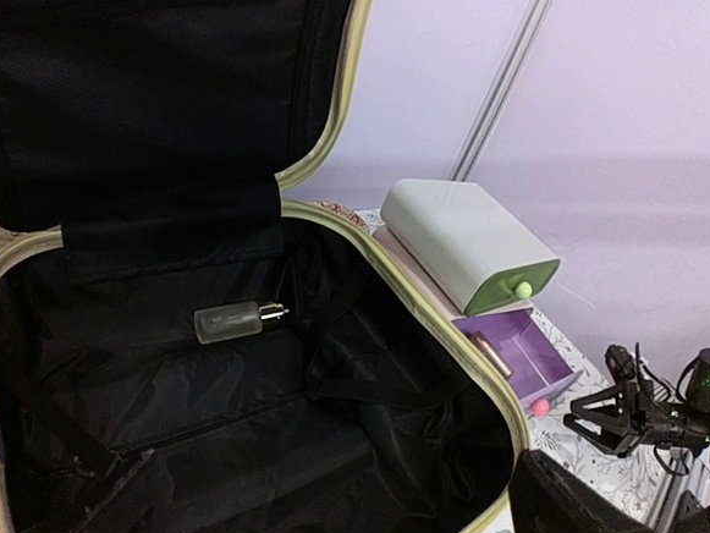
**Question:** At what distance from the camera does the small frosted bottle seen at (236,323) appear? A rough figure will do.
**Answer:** Estimated at 432 mm.

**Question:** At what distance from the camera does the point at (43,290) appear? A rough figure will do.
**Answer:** Estimated at 330 mm.

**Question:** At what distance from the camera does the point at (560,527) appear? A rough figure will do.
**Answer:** Estimated at 68 mm.

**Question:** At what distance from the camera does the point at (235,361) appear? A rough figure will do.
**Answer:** Estimated at 411 mm.

